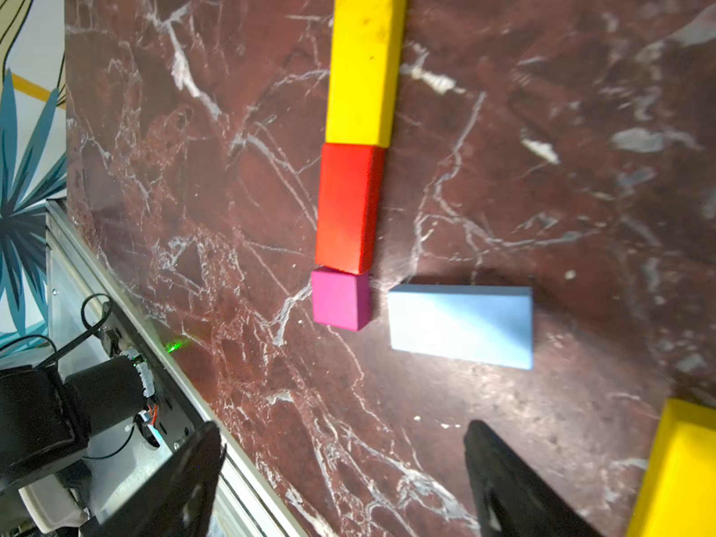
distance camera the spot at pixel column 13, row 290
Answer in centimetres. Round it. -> 45cm.
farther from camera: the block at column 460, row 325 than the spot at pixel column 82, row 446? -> No.
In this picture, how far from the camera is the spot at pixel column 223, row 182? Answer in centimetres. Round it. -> 22cm.
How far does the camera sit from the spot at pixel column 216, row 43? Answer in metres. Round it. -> 0.20m.
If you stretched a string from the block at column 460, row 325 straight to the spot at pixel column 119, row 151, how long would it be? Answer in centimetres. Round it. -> 35cm.
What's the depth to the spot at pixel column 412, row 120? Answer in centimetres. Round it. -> 14cm.
